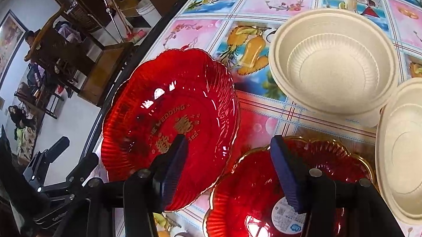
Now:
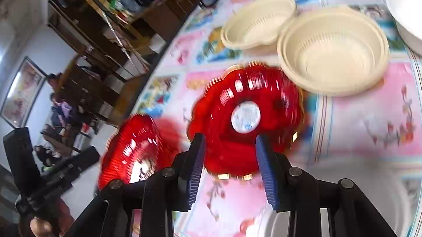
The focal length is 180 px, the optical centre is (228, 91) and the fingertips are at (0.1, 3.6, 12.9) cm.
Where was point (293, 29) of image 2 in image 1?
[396, 98]
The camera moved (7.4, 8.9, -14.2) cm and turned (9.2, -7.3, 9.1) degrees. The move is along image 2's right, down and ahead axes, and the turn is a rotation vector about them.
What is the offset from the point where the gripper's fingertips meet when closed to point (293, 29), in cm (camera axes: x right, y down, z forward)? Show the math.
Same point in image 1: (396, 98)
Lens distortion: too large to triangulate
Depth by eye ≈ 23.3 cm
Right of the camera ≈ 9.2 cm
Down from the camera ≈ -8.7 cm
From the fingertips = (right, down, depth) - fingertips = (9.2, -8.7, 23.3) - (0.1, 3.6, 12.9) = (9.1, -12.3, 10.4) cm
Between the fingers? no
